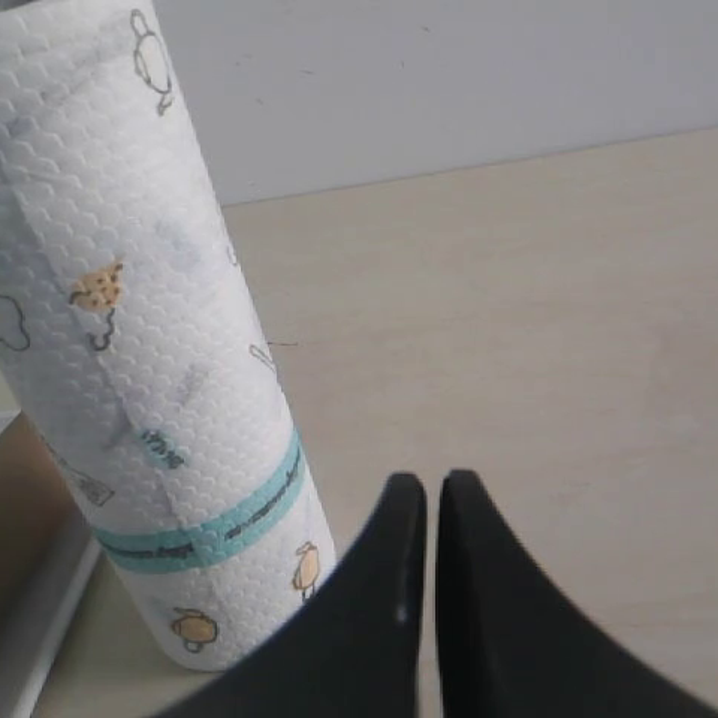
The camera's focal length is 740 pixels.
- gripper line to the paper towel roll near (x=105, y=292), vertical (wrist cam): Up: 8 mm
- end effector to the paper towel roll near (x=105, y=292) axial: 99 mm
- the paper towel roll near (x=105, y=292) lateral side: Left
